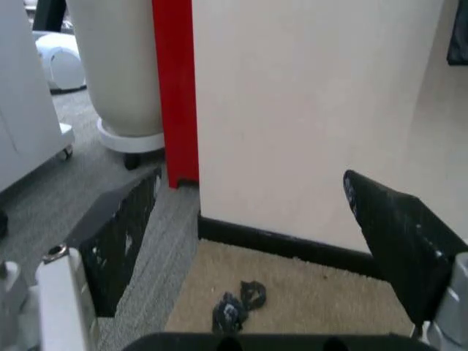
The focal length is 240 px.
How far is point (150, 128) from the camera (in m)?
0.870
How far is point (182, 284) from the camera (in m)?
0.582
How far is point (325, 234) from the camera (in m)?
0.591
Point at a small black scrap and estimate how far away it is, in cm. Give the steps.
Position in the image: (254, 290)
Opposite edges: (240, 295), (265, 295)
Apparent size = 265 - 240 = 25 px
Real size ~ 5.8 cm
Distance from the camera = focal length * real size / apparent size = 240 * 5.8 / 25 = 55.7 cm
